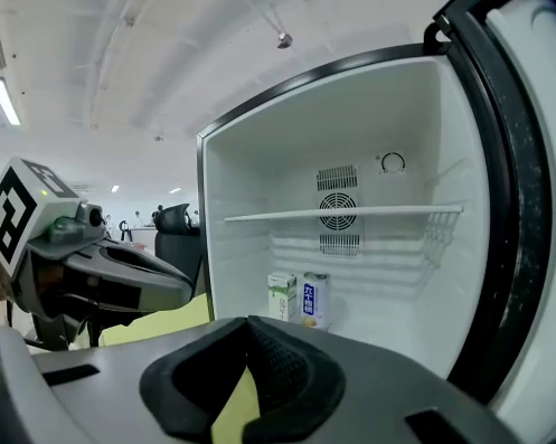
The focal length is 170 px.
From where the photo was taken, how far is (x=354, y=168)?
353 mm

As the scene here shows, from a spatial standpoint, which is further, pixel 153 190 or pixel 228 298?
pixel 153 190

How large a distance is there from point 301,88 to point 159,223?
1206 mm

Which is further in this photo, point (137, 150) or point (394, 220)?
point (137, 150)

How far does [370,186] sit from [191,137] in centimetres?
398.3

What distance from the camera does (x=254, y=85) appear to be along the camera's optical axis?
2.399 meters

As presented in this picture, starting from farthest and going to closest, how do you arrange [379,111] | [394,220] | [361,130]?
1. [394,220]
2. [361,130]
3. [379,111]

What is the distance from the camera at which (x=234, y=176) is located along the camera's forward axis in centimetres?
34.8

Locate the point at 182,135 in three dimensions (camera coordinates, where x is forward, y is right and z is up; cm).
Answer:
(312.7, -200.6, 193.3)

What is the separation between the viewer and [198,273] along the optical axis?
761mm

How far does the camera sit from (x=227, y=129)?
0.261 m

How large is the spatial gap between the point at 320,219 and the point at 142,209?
4540 mm

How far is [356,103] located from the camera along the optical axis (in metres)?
0.200

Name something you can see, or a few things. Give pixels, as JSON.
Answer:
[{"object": "fridge", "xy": [341, 215]}]

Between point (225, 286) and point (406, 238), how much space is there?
1.241 feet

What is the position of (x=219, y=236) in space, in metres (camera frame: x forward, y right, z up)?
(0.313, -0.113, -0.028)

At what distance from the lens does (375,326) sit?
31.1 cm

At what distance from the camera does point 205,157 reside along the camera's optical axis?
0.957 ft
